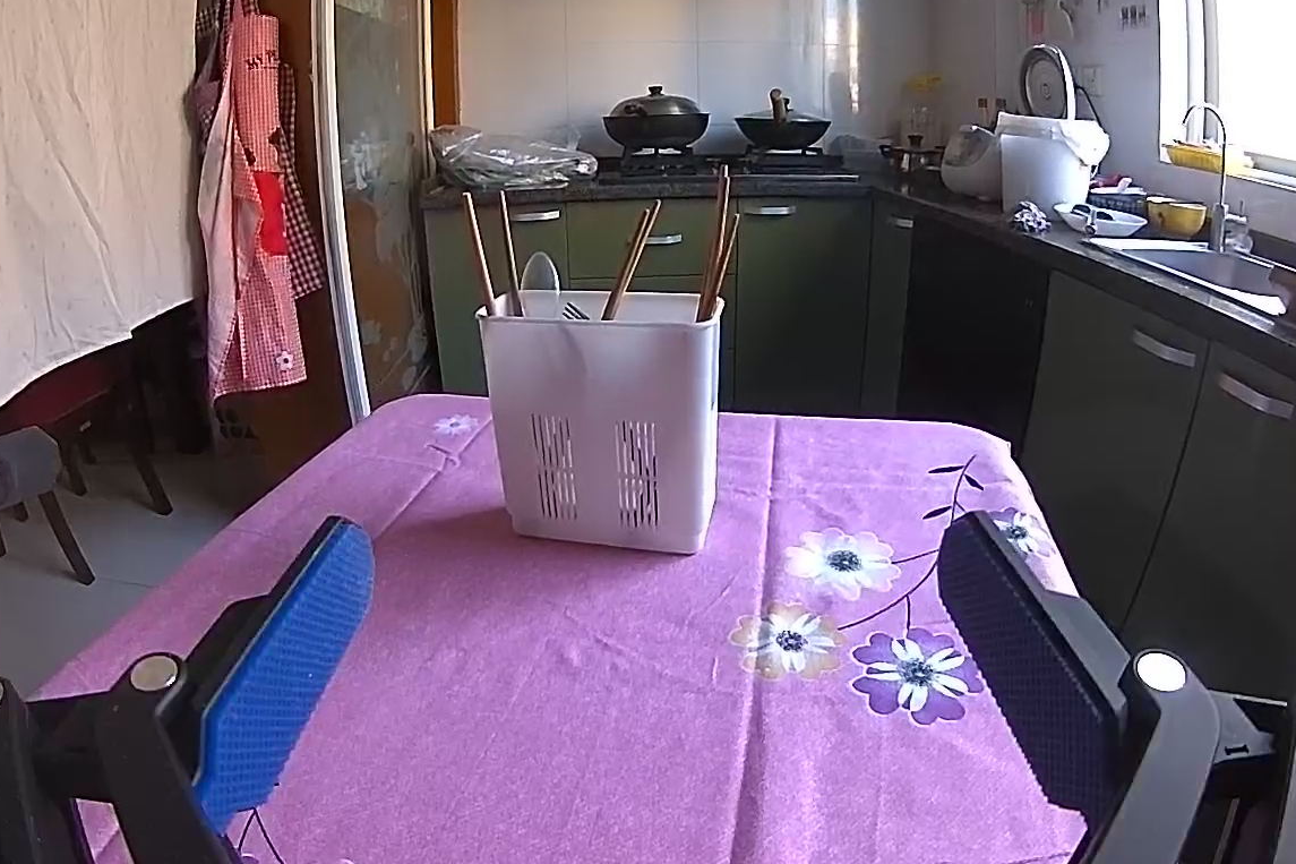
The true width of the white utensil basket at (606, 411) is 5 inches.
